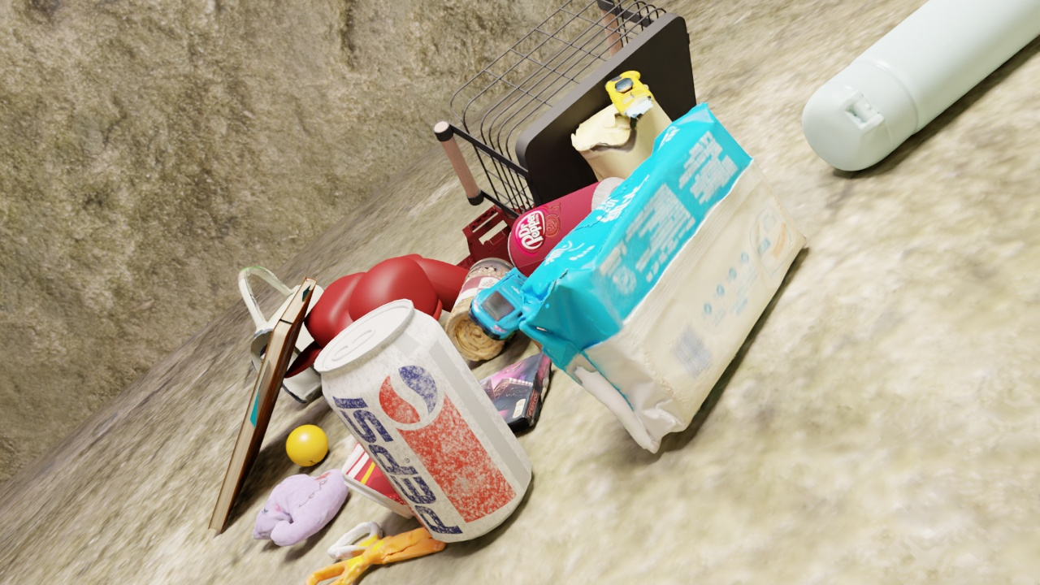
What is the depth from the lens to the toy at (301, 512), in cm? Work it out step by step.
Opposite edges: (254, 538), (341, 473)
True size parallel to the image plane ≈ 9.2 cm
Size in pixels = sqrt((341 - 254)^2 + (538 - 473)^2) = 109 px
Focal length ≈ 750 px
Distance from the camera = focal length * true size / size in pixels = 750 * 9.2 / 109 = 63.3 cm
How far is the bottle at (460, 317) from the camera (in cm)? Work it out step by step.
Opposite edges: (484, 258), (473, 361)
True size parallel to the image plane ≈ 9.8 cm
Size in pixels = sqrt((484 - 473)^2 + (361 - 258)^2) = 104 px
Distance from the camera = focal length * true size / size in pixels = 750 * 9.8 / 104 = 70.7 cm
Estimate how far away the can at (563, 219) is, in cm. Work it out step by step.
Opposite edges: (618, 177), (523, 274)
True size parallel to the image plane ≈ 10.8 cm
Size in pixels = sqrt((618 - 523)^2 + (274 - 177)^2) = 136 px
Distance from the camera = focal length * true size / size in pixels = 750 * 10.8 / 136 = 59.6 cm
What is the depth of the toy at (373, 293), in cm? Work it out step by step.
Opposite edges: (286, 378), (468, 271)
True size parallel to the image plane ≈ 22.5 cm
Size in pixels = sqrt((468 - 286)^2 + (378 - 271)^2) = 211 px
Distance from the camera = focal length * true size / size in pixels = 750 * 22.5 / 211 = 80.0 cm
